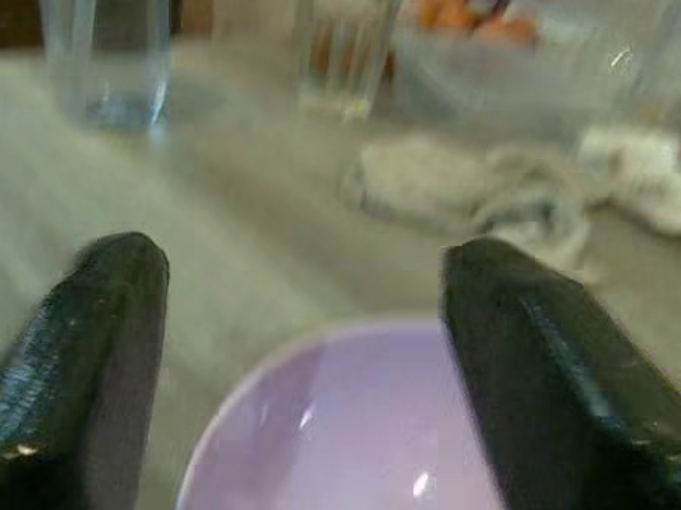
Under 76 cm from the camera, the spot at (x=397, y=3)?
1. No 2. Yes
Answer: 2.
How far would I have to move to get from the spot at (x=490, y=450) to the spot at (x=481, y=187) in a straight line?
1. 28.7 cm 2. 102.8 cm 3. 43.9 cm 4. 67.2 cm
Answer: 1.
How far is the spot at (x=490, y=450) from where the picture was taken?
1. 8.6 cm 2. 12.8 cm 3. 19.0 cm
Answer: 1.
